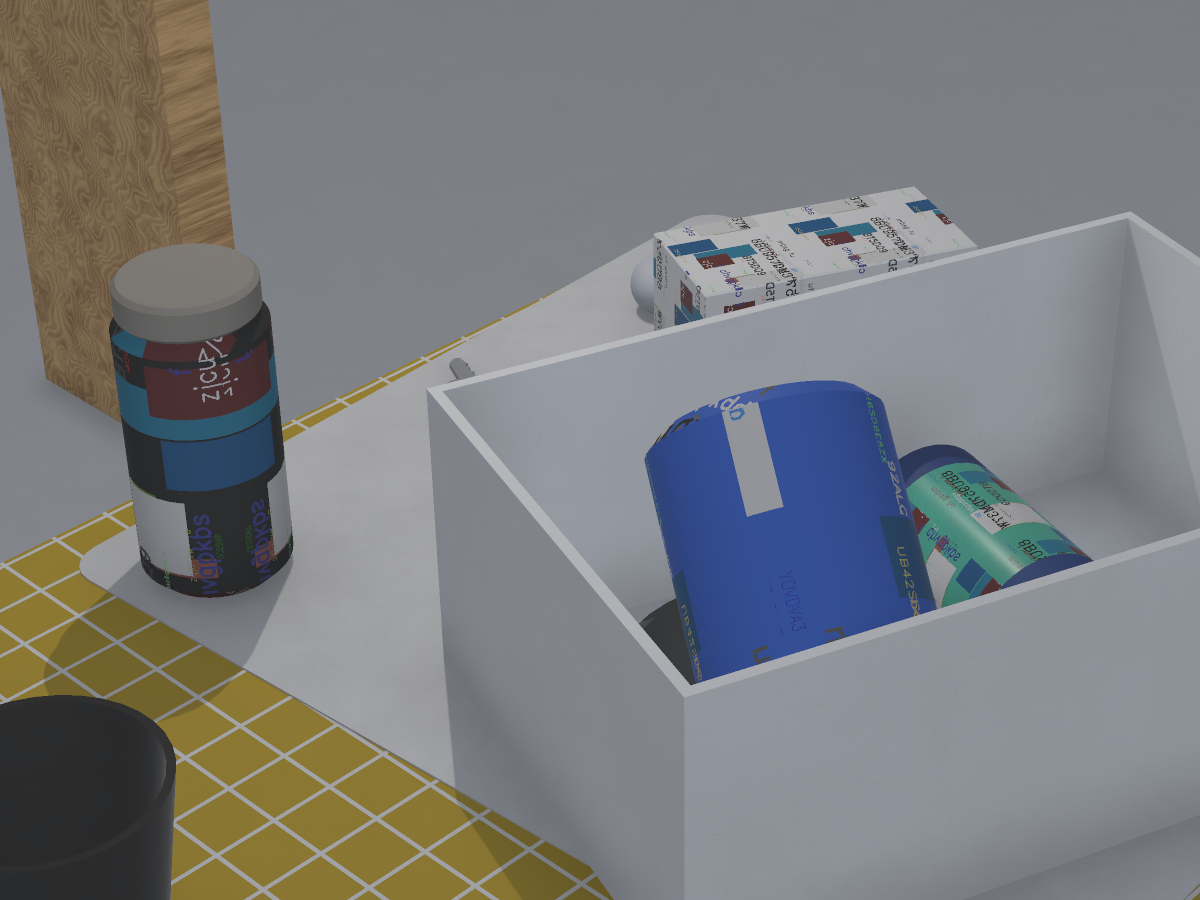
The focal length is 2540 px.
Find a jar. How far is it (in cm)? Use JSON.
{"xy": [785, 523], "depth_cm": 82.5}
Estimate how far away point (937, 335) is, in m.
0.983
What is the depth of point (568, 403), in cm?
92.0
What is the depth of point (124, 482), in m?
2.655
